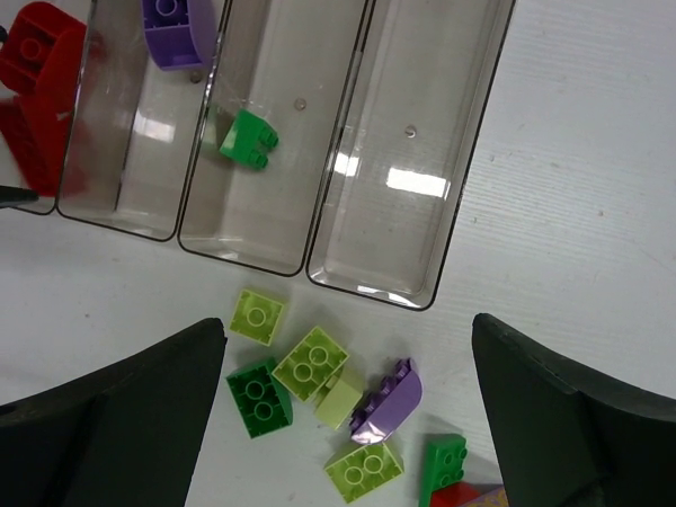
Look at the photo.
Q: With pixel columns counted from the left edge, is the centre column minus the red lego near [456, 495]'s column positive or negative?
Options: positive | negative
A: negative
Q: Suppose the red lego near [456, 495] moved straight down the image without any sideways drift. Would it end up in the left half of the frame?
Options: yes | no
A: no
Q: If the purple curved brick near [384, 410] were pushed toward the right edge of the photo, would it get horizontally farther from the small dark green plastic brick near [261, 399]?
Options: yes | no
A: yes
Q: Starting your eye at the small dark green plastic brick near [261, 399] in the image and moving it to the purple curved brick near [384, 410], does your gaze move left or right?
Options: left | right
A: right
